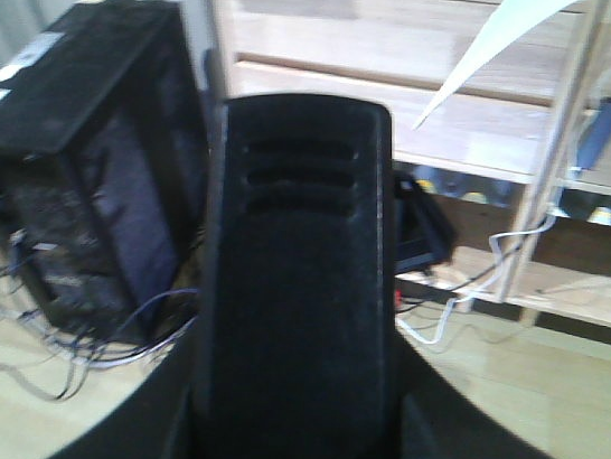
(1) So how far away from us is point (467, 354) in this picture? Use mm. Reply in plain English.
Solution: Point (467, 354) appears at a camera distance of 1193 mm.
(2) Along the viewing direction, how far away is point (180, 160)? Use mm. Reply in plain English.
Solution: Point (180, 160) sits 1274 mm from the camera.
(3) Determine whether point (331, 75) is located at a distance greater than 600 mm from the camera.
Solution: yes
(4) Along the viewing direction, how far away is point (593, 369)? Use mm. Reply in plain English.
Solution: Measured from the camera, point (593, 369) is 1154 mm away.
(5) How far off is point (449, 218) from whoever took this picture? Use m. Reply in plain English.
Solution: Seen from the camera, point (449, 218) lies at a depth of 1.231 m.
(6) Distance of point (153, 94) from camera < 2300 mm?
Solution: yes
